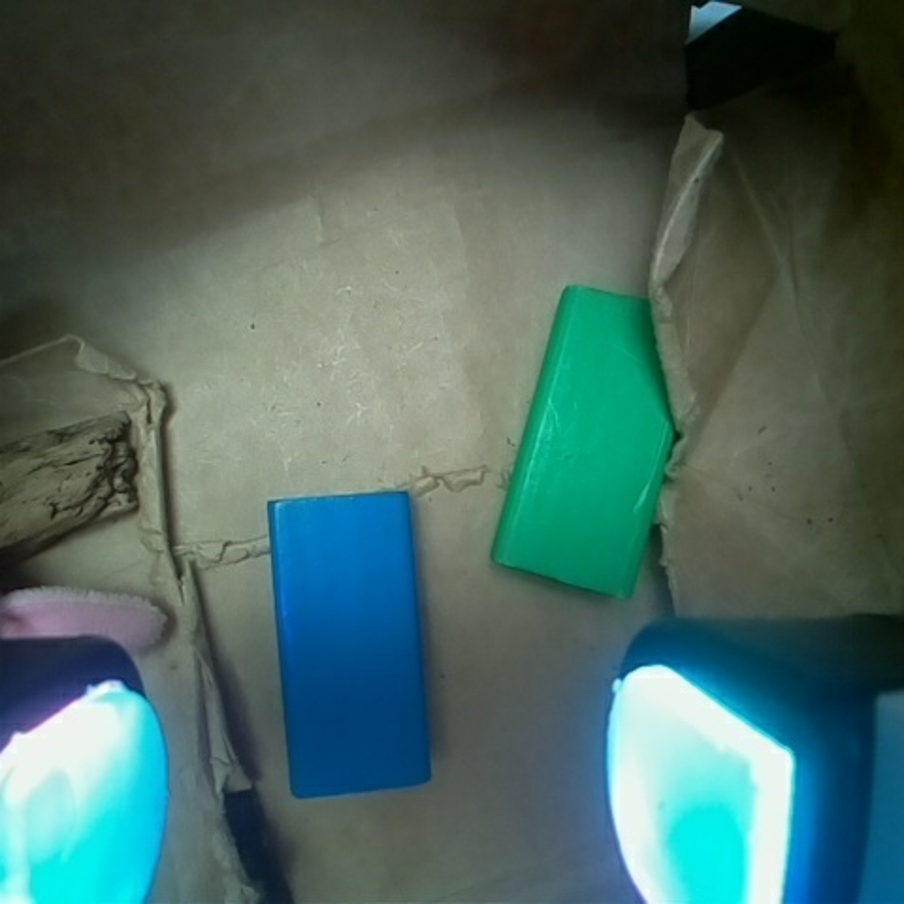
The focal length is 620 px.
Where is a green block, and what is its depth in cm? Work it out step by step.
Pixel: (586, 443)
Edge pixels: (561, 580), (635, 298)
Apparent size = √((635 - 561)² + (580 - 298)²) = 292 px
Actual size ≈ 6.0 cm
Depth = focal length · actual size / apparent size = 620 · 6.0 / 292 = 12.7 cm
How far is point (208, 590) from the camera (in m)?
0.14
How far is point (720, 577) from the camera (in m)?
0.14
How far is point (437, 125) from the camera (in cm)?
14.2
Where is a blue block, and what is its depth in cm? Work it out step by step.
Pixel: (345, 641)
Edge pixels: (339, 496), (363, 791)
Apparent size = √((363 - 339)² + (791 - 496)²) = 296 px
Actual size ≈ 6.0 cm
Depth = focal length · actual size / apparent size = 620 · 6.0 / 296 = 12.6 cm
